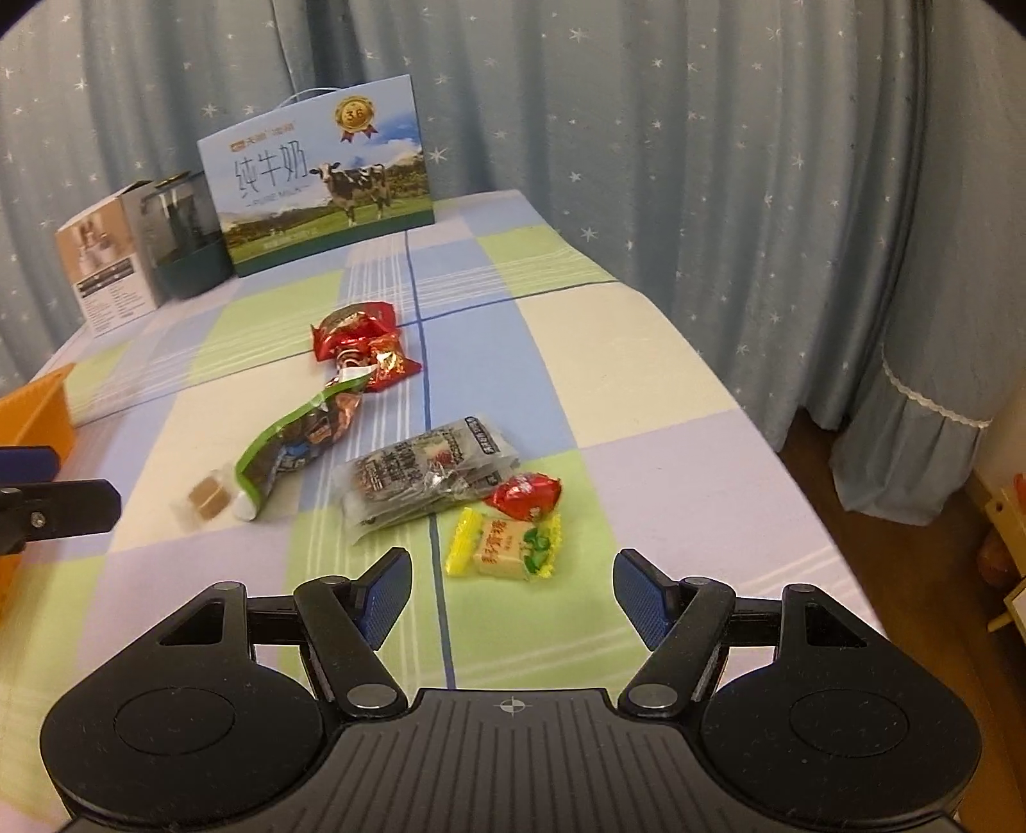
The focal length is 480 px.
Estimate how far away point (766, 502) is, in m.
0.200
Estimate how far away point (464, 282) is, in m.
0.402
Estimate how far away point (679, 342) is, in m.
0.303
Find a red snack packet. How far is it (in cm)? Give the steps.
Pixel: (529, 496)
Edge pixels: (503, 483), (553, 508)
Span in the image = √((553 − 503)² + (508 − 483)²) = 56 px
Physical span ≈ 2.3 cm
Depth = focal length × physical span ÷ span in the image = 480 × 2.3 ÷ 56 = 19.7 cm
